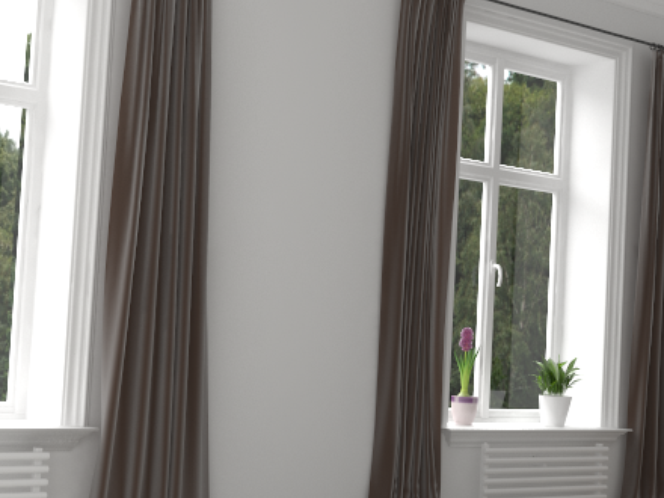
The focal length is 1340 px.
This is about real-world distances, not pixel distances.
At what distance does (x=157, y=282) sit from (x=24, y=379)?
2.19 ft

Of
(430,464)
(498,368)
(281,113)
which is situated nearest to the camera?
(281,113)

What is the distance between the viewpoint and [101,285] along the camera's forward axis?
5.09 metres

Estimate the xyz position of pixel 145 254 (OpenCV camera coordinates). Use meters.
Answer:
(-0.71, 0.02, 5.08)

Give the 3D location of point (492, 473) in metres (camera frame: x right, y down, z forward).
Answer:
(0.75, 1.05, 6.29)

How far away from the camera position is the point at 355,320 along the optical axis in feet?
19.4

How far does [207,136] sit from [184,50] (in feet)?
1.14

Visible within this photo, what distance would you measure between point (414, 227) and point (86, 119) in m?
1.69

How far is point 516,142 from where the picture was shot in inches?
281

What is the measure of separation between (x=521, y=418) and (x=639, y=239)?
3.76ft

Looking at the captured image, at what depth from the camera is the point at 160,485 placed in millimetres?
5036

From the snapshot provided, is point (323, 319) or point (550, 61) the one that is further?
point (550, 61)

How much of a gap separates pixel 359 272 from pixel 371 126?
25.9 inches

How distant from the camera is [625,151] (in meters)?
7.13

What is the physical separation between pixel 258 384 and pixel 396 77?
5.03 ft

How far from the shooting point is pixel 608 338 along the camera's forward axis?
23.2 ft

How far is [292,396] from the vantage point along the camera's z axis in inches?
224

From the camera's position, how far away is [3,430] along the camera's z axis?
4.72 m

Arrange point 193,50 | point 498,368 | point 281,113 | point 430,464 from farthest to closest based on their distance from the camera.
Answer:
1. point 498,368
2. point 430,464
3. point 281,113
4. point 193,50

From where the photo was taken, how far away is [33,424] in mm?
4959

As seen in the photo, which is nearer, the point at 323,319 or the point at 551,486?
the point at 323,319

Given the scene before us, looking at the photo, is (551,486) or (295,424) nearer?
(295,424)

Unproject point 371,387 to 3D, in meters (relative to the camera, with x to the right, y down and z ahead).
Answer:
(0.18, 0.61, 5.97)
